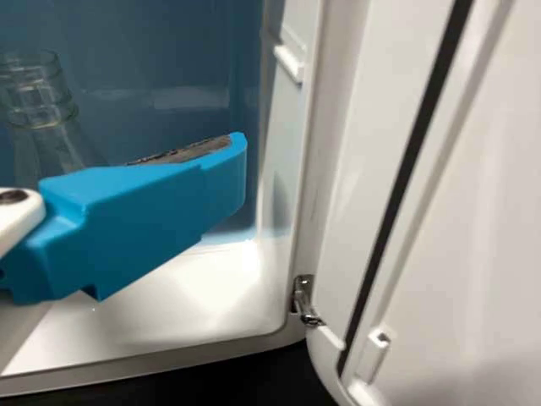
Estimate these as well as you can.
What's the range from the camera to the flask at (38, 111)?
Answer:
19.8 centimeters
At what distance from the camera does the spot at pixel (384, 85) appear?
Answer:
13.0 centimeters
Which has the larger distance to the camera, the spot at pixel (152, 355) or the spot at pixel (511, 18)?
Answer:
the spot at pixel (152, 355)
